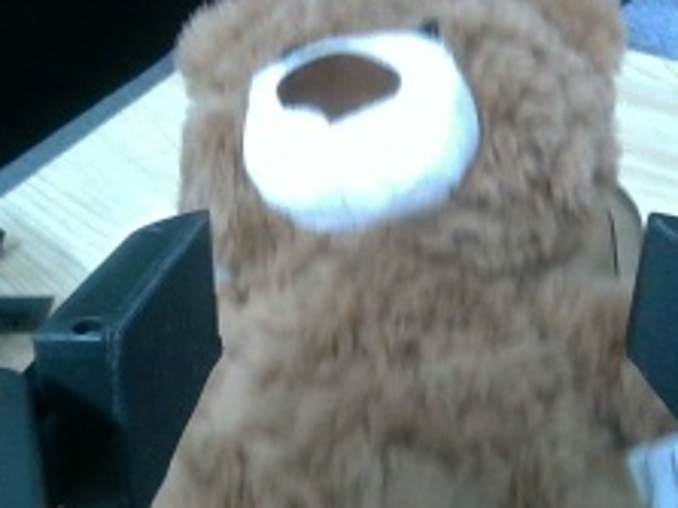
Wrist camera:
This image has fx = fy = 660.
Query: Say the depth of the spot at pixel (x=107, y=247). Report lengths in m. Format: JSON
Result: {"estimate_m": 0.473}
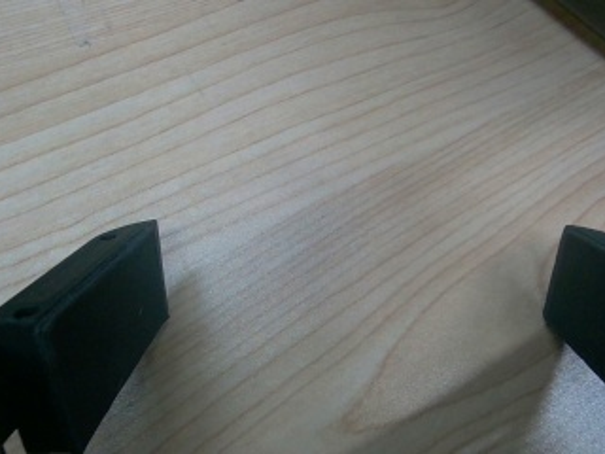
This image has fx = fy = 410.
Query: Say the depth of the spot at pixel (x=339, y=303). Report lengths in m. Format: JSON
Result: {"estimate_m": 0.100}
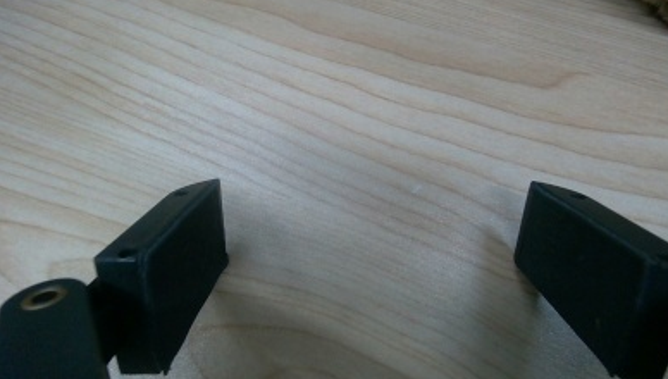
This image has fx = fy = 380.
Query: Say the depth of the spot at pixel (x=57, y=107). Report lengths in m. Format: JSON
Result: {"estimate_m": 0.128}
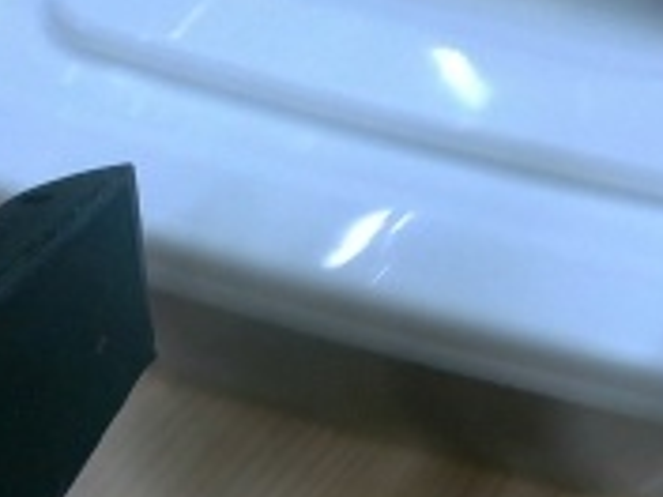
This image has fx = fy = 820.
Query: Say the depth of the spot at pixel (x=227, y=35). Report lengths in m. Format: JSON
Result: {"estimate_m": 0.173}
